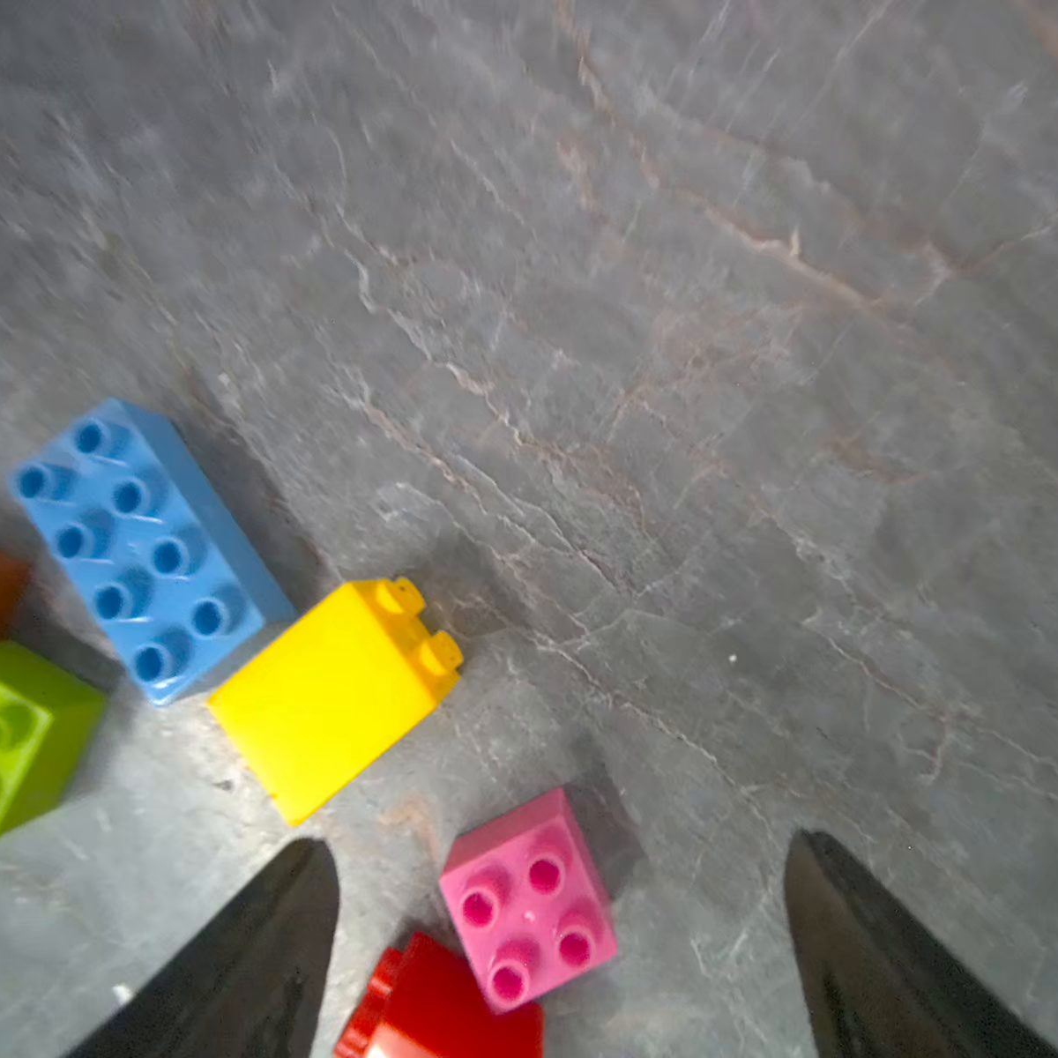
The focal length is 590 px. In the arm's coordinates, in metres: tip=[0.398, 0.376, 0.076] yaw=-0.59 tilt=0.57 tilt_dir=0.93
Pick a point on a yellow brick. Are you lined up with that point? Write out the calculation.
Yellow brick: at (331, 695)
Where the gripper would land: (556, 759)
Offset right in the picture ≈ -0.048 m
Offset up in the picture ≈ 0.021 m
Picture right, in the arm's axes = (cos(yaw), sin(yaw)) = (cos(-0.59), sin(-0.59)) = (0.831, -0.556)
Picture up, in the arm's axes = (-sin(yaw), cos(yaw)) = (0.556, 0.831)
Move = offset right × picture right + offset up × picture up = -0.048 × (0.831, -0.556) + 0.021 × (0.556, 0.831) = (-0.028, 0.044) m
Target = tip + move = (0.398, 0.376) + (-0.028, 0.044) = (0.370, 0.420) m
Distance to move = √((-0.028)² + 0.044²) = 0.052 m
Lined up (within 0.02 m)? 0.052 ≥ 0.02, so no
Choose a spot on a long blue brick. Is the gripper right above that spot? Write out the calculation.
Long blue brick: at (144, 549)
Where the gripper would land: (556, 759)
Offset right in the picture ≈ -0.097 m
Offset up in the picture ≈ 0.050 m
Picture right, in the arm's axes = (cos(yaw), sin(yaw)) = (cos(-0.59), sin(-0.59)) = (0.831, -0.556)
Picture up, in the arm's axes = (-sin(yaw), cos(yaw)) = (0.556, 0.831)
Move = offset right × picture right + offset up × picture up = -0.097 × (0.831, -0.556) + 0.050 × (0.556, 0.831) = (-0.053, 0.095) m
Target = tip + move = (0.398, 0.376) + (-0.053, 0.095) = (0.345, 0.471) m
Distance to move = √((-0.053)² + 0.095²) = 0.109 m
Lined up (within 0.02 m)? 0.109 ≥ 0.02, so no
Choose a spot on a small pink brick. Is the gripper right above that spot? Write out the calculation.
Small pink brick: at (528, 902)
Where the gripper would land: (556, 759)
Offset right in the picture ≈ -0.006 m
Offset up in the picture ≈ -0.025 m
Picture right, in the arm's axes = (cos(yaw), sin(yaw)) = (cos(-0.59), sin(-0.59)) = (0.831, -0.556)
Picture up, in the arm's axes = (-sin(yaw), cos(yaw)) = (0.556, 0.831)
Move = offset right × picture right + offset up × picture up = -0.006 × (0.831, -0.556) + (-0.025) × (0.556, 0.831) = (-0.019, -0.017) m
Target = tip + move = (0.398, 0.376) + (-0.019, -0.017) = (0.379, 0.359) m
Distance to move = √((-0.019)² + (-0.017)²) = 0.025 m
Lined up (within 0.02 m)? 0.025 ≥ 0.02, so no
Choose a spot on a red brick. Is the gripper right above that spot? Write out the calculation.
Red brick: at (443, 1007)
Where the gripper would land: (556, 759)
Offset right in the picture ≈ -0.025 m
Offset up in the picture ≈ -0.047 m
Picture right, in the arm's axes = (cos(yaw), sin(yaw)) = (cos(-0.59), sin(-0.59)) = (0.831, -0.556)
Picture up, in the arm's axes = (-sin(yaw), cos(yaw)) = (0.556, 0.831)
Move = offset right × picture right + offset up × picture up = -0.025 × (0.831, -0.556) + (-0.047) × (0.556, 0.831) = (-0.047, -0.025) m
Target = tip + move = (0.398, 0.376) + (-0.047, -0.025) = (0.351, 0.351) m
Distance to move = √((-0.047)² + (-0.025)²) = 0.053 m
Lined up (within 0.02 m)? 0.053 ≥ 0.02, so no
